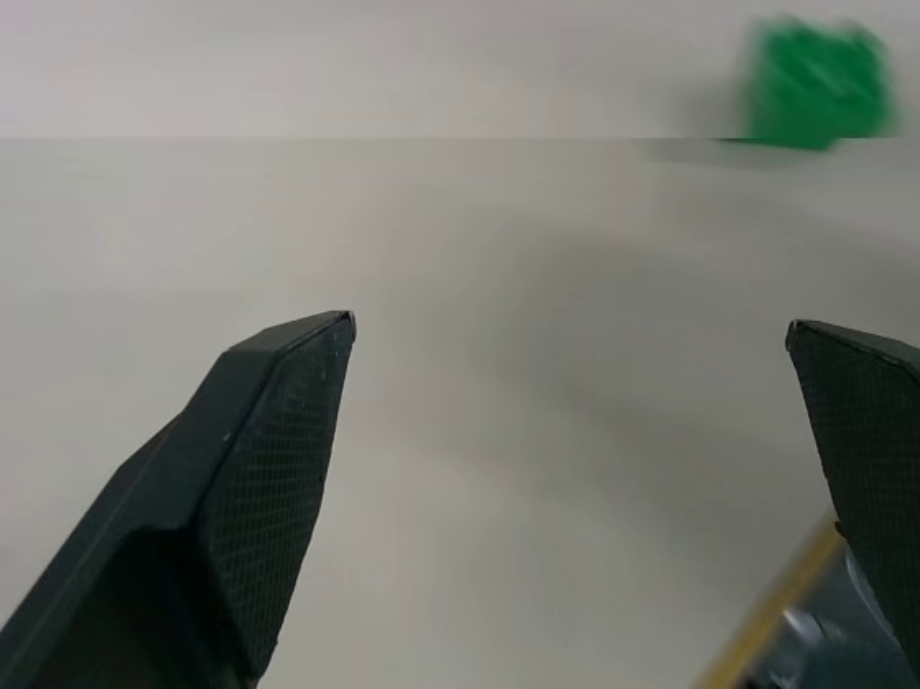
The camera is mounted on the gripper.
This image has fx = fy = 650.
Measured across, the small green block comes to 39mm.
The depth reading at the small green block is 183mm.
